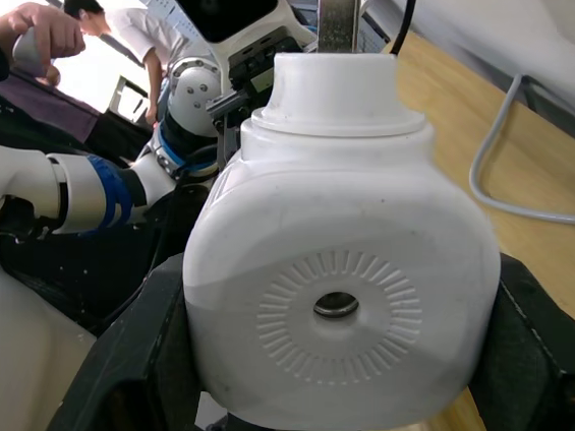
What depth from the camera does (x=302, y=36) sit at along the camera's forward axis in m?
0.193

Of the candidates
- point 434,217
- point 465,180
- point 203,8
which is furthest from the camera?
point 465,180

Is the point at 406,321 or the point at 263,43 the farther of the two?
the point at 263,43

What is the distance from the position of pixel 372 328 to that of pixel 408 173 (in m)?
0.030

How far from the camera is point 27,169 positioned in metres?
0.289

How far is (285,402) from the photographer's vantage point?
0.259 ft

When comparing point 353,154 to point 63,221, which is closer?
point 353,154

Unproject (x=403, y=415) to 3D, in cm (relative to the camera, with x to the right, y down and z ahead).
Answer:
(2.4, 4.1, 8.0)

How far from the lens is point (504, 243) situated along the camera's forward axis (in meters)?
0.335

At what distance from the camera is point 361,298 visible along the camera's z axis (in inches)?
2.80

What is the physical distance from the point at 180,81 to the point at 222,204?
0.834ft

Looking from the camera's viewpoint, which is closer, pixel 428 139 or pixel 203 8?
pixel 428 139

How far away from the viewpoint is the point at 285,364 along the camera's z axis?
3.00 inches

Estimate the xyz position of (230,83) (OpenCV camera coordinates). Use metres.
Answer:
(-0.027, -0.063, 0.188)

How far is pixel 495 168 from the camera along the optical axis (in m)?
0.382

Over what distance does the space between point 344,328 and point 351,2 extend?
0.204 feet

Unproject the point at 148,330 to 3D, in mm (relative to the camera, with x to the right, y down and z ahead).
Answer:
(-23, 19, 65)

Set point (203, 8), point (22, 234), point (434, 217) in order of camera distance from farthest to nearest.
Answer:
point (22, 234)
point (203, 8)
point (434, 217)

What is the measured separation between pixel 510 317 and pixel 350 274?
0.029 metres

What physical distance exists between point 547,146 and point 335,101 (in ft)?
1.223

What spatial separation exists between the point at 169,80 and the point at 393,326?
285 mm

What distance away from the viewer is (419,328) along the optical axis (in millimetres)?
72

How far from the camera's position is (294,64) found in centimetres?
6.8
